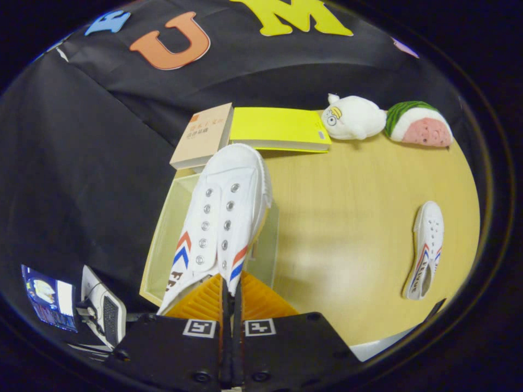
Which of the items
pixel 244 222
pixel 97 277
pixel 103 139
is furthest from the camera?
pixel 103 139

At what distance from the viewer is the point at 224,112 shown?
0.480m

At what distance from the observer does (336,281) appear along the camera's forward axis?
28.4cm

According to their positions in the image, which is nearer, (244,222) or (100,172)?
(244,222)

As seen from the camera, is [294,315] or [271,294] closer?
[294,315]

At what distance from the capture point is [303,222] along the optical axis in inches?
14.70

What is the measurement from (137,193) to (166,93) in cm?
59.9

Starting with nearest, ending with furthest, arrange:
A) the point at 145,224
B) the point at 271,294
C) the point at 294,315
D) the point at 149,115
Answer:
the point at 294,315
the point at 271,294
the point at 149,115
the point at 145,224

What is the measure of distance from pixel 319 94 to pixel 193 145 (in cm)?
50.3

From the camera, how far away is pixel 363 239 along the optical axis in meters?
0.313

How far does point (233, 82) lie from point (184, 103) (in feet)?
0.793

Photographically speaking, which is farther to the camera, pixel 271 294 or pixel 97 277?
pixel 97 277

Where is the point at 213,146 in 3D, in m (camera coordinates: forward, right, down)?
(0.406, -0.115, -0.141)

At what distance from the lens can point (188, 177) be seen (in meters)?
0.322

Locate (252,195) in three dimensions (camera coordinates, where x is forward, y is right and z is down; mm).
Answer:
(134, -7, -1)

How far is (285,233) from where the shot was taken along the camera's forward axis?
371 mm

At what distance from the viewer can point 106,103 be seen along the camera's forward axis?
0.448 m

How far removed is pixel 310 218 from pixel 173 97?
0.726 metres

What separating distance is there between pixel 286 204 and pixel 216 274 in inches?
12.16

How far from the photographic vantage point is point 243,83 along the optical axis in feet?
1.683

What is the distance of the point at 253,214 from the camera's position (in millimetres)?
129

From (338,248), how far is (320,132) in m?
0.336

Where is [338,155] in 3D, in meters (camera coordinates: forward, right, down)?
(0.444, 0.220, -0.130)
